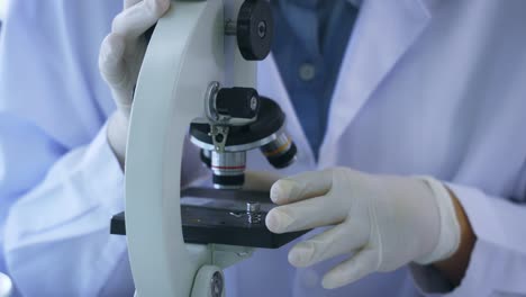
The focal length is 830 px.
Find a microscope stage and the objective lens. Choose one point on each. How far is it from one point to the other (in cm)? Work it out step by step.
Microscope stage: at (223, 219), depth ≈ 66.7 cm
Objective lens: at (228, 169), depth ≈ 70.3 cm
Gap in the image plane ≈ 4.0 cm
Depth gap = 70.3 − 66.7 = 3.6 cm
Straight-line distance = √(gap in the image plane² + depth gap²) = √(4.0² + 3.6²) = 5.4 cm
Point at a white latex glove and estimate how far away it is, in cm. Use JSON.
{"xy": [365, 222], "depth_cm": 73.3}
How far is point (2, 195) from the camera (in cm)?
94.8
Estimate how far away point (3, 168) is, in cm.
94.2
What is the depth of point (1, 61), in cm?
95.2
